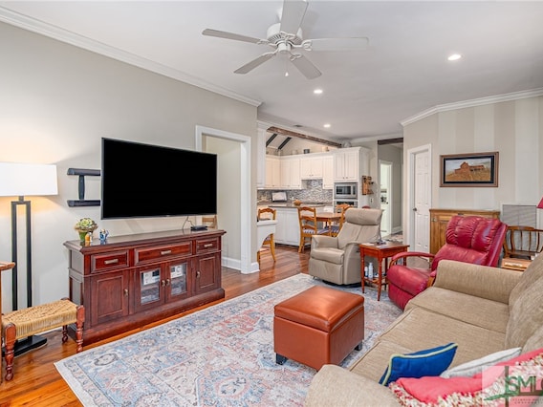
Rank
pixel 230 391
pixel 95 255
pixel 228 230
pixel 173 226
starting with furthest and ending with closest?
pixel 228 230, pixel 173 226, pixel 95 255, pixel 230 391

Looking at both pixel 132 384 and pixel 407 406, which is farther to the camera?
pixel 132 384

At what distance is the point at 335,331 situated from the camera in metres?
2.06

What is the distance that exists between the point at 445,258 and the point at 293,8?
111 inches

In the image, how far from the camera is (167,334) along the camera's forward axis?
275cm

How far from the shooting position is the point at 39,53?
2718 mm

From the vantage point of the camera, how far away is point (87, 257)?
103 inches

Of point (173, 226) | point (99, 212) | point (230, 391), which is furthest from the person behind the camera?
point (173, 226)

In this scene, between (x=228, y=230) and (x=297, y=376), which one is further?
(x=228, y=230)

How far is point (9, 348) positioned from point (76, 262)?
0.78m

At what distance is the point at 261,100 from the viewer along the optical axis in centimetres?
485

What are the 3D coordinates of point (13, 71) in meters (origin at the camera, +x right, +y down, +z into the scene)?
(-2.16, -1.11, 2.58)

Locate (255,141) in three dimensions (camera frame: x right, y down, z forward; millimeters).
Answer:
(-252, -995, 4925)

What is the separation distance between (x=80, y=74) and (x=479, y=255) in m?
4.26

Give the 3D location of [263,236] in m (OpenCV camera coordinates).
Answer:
(-0.14, 0.58, 5.32)

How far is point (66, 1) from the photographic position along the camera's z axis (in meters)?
2.36

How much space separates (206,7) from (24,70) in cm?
167

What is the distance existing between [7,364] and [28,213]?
3.64ft

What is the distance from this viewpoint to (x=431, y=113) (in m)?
5.45

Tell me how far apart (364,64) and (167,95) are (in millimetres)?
2335

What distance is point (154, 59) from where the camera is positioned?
338 centimetres

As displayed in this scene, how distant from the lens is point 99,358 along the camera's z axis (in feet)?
7.70
